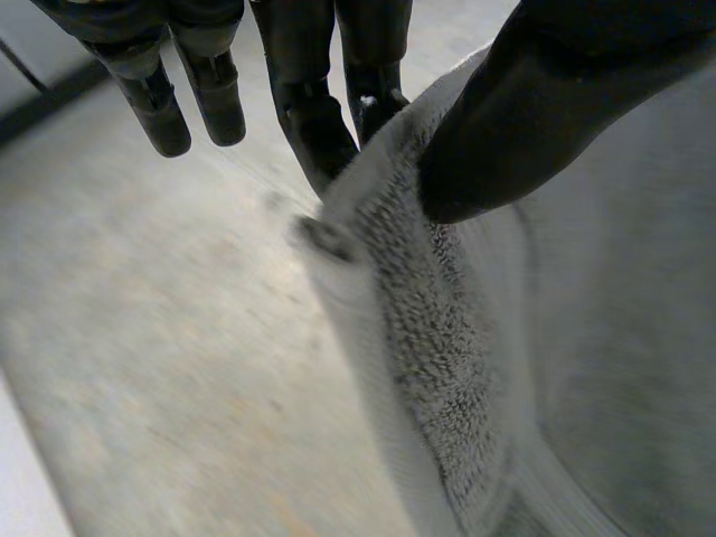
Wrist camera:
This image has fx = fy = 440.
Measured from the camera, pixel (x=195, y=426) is 64 centimeters away.
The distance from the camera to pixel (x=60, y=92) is 112 centimeters.
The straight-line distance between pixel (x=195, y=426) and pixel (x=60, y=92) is 99 centimeters.
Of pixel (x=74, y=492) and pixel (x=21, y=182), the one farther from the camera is pixel (x=21, y=182).
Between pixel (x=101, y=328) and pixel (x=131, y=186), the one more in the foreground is pixel (x=101, y=328).
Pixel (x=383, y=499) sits 54 centimeters from the camera.
